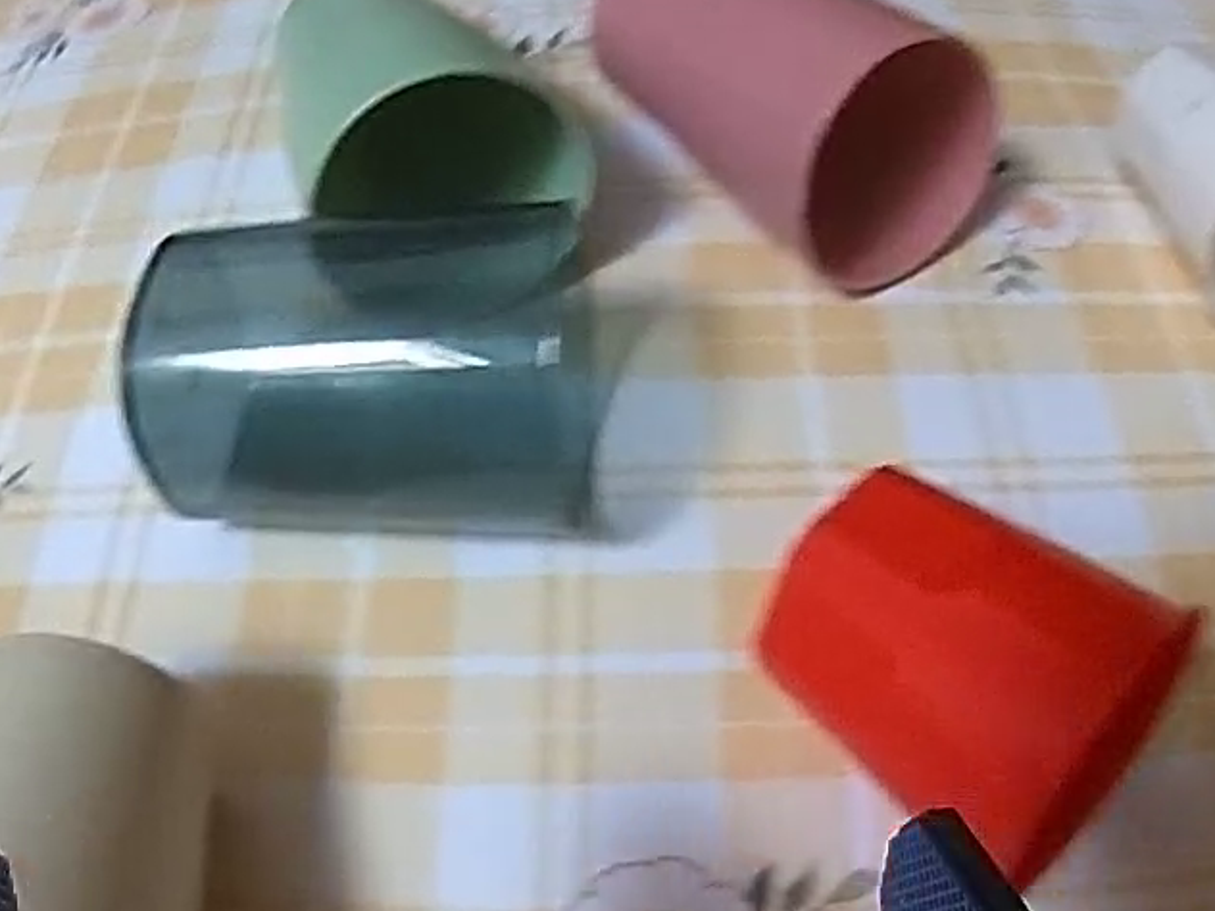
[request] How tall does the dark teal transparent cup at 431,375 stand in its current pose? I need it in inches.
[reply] 2.6 inches
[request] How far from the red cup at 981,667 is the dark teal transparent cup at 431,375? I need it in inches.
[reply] 4.4 inches
